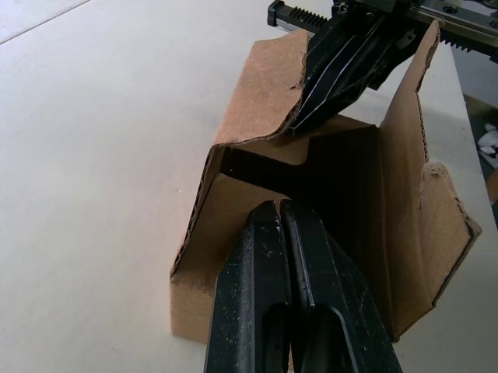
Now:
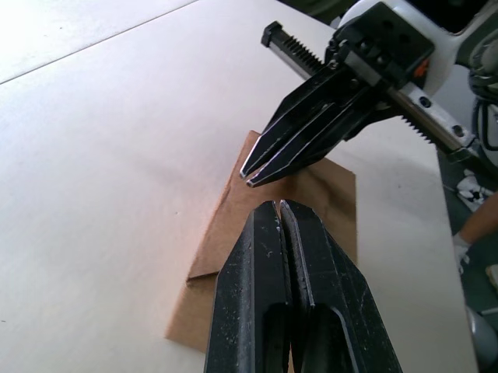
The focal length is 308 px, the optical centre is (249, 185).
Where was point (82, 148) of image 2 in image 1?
[66, 125]
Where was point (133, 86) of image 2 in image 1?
[120, 52]
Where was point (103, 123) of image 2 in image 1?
[88, 95]
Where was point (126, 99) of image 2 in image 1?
[113, 66]
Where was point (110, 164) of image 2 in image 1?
[100, 141]
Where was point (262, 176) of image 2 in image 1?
moved
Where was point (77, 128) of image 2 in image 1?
[60, 103]
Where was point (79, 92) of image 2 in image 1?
[60, 62]
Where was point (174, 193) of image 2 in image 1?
[173, 168]
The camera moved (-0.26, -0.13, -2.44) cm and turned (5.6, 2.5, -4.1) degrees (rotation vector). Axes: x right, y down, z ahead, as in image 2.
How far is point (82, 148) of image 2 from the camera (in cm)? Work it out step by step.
In image 1: (66, 125)
Lens distortion: small
With the camera's turn undone = (66, 125) rotated by (-5.6, -2.5, 4.1) degrees = (54, 141)
Shift in x = 54 − 82 = -28 px
Pixels from centre = 54 − 249 = -195 px
Depth = (focal length × move right − pixels from centre × move ahead) / shift = (308 × (-0.26) − (-195) × (-2.44)) / (-28) = (-80.08 − 475.8) / (-28) = -555.88 / (-28) = 19.9 cm
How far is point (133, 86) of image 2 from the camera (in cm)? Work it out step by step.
In image 1: (120, 52)
Lens distortion: small
With the camera's turn undone = (120, 52) rotated by (-5.6, -2.5, 4.1) degrees = (118, 75)
Shift in x = 118 − 133 = -15 px
Pixels from centre = 118 − 249 = -131 px
Depth = (focal length × move right − pixels from centre × move ahead) / shift = (308 × (-0.26) − (-131) × (-2.44)) / (-15) = (-80.08 − 319.64) / (-15) = -399.72 / (-15) = 26.6 cm
